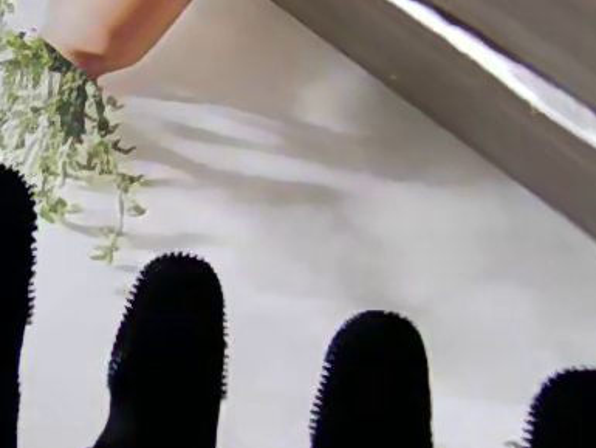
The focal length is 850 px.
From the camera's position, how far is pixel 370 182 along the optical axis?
0.457 meters

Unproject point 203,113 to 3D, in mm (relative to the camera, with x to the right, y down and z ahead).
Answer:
(-55, -62, 480)

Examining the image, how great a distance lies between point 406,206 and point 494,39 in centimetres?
18.3

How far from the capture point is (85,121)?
1.618 feet

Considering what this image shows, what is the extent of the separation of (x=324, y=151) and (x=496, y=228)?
0.304 ft

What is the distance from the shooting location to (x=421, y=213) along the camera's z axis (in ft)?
1.475

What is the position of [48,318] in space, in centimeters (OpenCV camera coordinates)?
(-14.6, 5.6, 48.0)

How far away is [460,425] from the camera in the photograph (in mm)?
433

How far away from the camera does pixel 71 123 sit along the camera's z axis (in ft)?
1.622

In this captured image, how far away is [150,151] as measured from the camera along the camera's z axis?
0.483 metres

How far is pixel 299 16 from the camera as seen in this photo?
459 millimetres

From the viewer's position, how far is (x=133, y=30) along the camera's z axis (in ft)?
1.618

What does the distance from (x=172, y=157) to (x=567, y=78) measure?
263 millimetres

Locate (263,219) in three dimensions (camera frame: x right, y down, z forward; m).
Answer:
(-0.020, -0.002, 0.466)

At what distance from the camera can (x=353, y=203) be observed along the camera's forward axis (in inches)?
18.01
